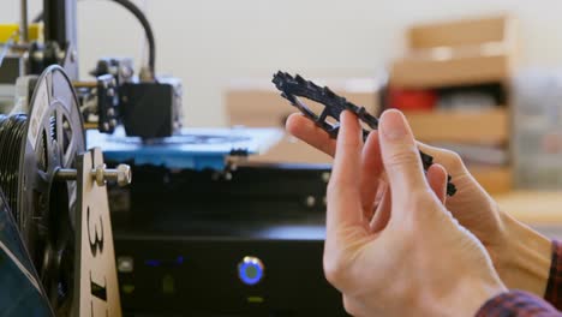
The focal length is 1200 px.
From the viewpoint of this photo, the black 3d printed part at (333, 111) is 0.869 meters away.
